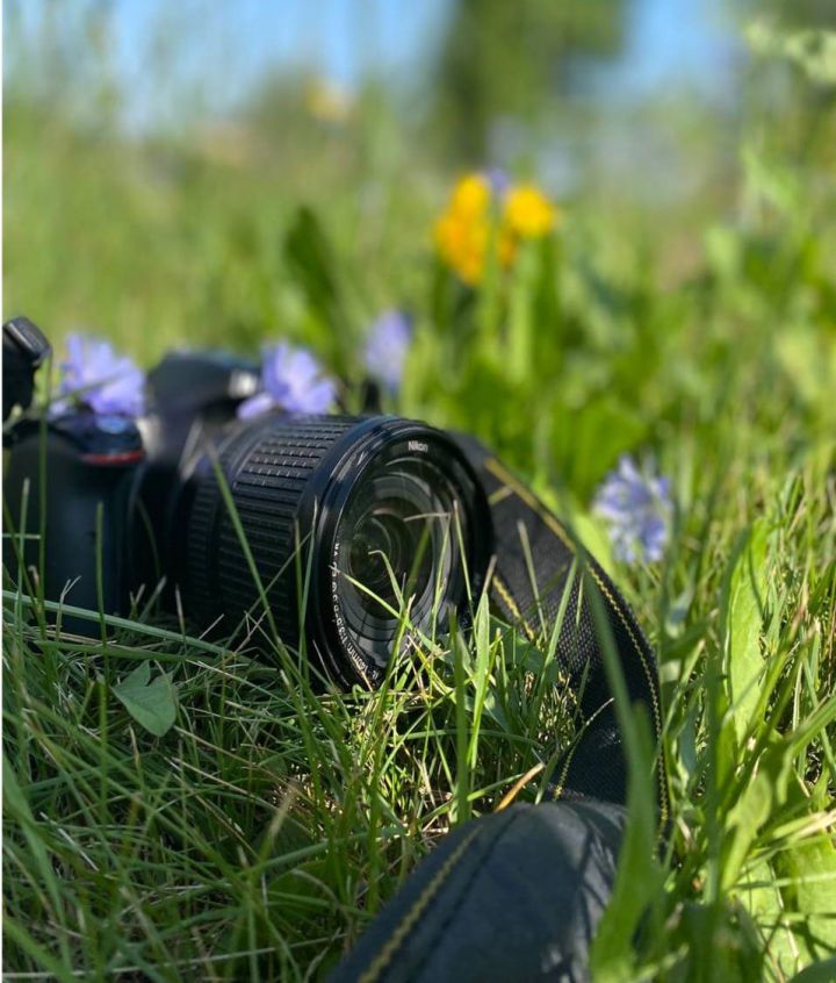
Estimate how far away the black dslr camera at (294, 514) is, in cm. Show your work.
Edges: (3, 431), (487, 575)
Real size ≈ 14.3 cm
Size in the image = √((487 - 3)² + (575 - 431)²) = 505 px
Focal length ≈ 1170 px
Depth = focal length × real size / size in the image = 1170 × 14.3 / 505 = 33.1 cm
